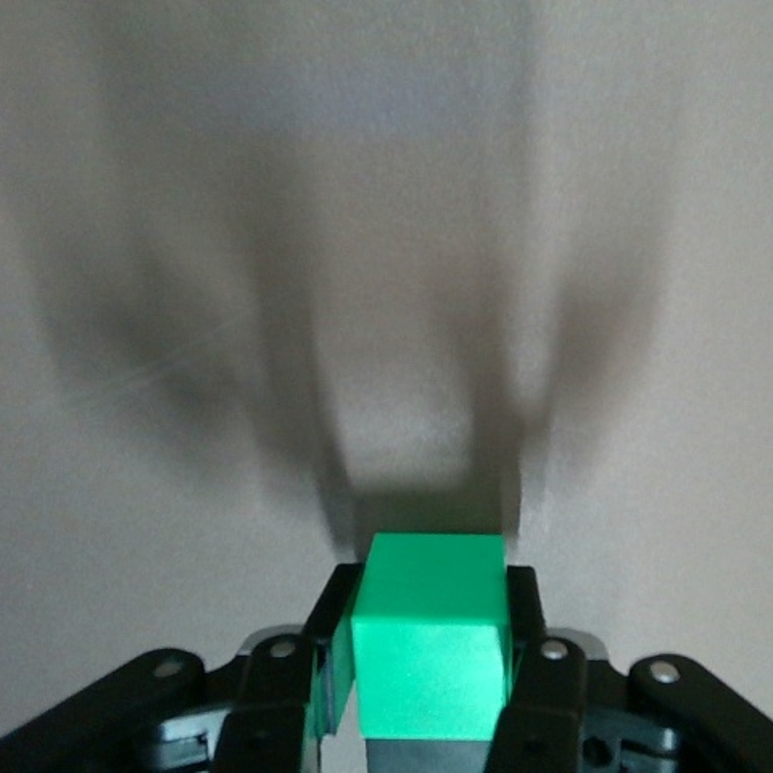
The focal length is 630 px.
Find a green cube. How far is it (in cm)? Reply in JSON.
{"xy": [430, 654], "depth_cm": 13.1}
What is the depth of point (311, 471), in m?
0.16
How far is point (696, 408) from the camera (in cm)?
15.8
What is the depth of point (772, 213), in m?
0.14
